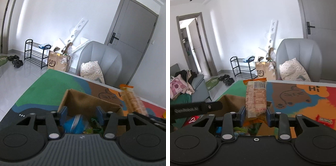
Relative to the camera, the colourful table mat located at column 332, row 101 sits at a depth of 1.0 ft.
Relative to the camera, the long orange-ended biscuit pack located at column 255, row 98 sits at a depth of 0.5 ft.
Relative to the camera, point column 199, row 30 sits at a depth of 7.5 ft.
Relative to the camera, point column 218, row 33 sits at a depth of 7.7 ft.
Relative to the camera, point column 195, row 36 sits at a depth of 8.0 ft.
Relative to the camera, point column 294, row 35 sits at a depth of 5.1 ft.
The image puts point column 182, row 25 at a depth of 7.6 ft.
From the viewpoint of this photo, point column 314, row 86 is 1.3 ft away.
